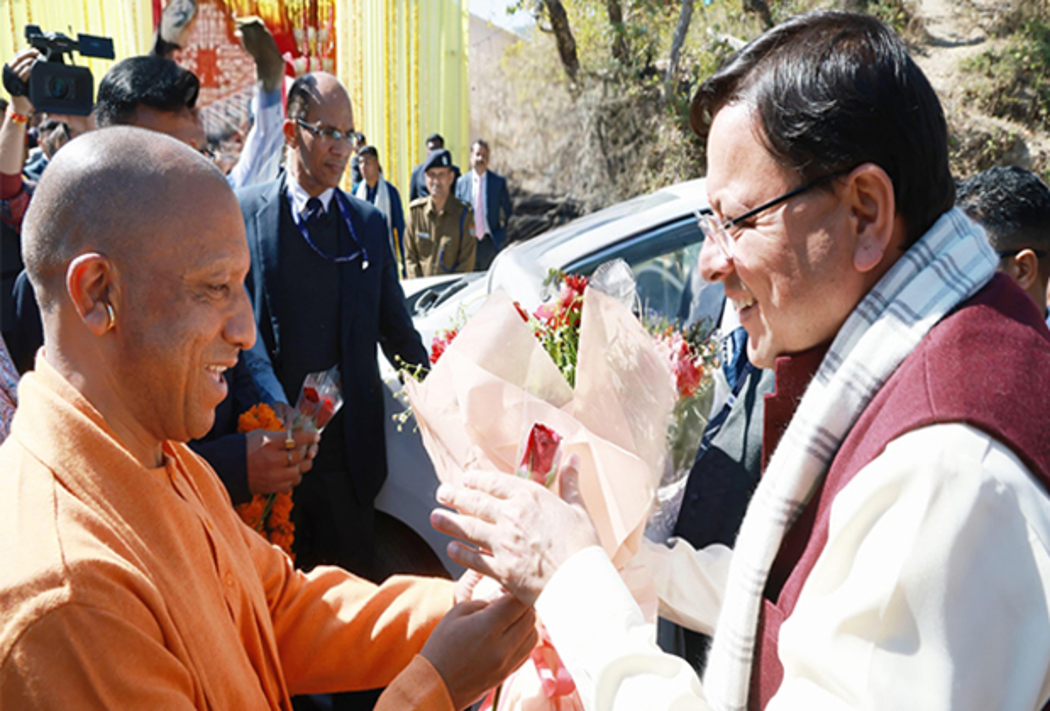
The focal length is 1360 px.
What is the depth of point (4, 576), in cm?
130.9
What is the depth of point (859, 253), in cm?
138.5
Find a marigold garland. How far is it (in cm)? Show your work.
Location: (268, 505)
Edges: (256, 405), (293, 559)
Apparent size = sqrt((293 - 256)^2 + (559 - 405)^2) = 158 px
Real size ≈ 25.4 cm
Depth = focal length * real size / apparent size = 1360 * 25.4 / 158 = 218.6 cm
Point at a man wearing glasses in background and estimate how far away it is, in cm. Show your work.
Location: (334, 327)
Edges: (298, 78), (364, 576)
Apparent size = sqrt((364 - 298)^2 + (576 - 78)^2) = 502 px
Real size ≈ 89.7 cm
Depth = focal length * real size / apparent size = 1360 * 89.7 / 502 = 243.0 cm
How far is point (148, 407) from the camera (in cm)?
145.3
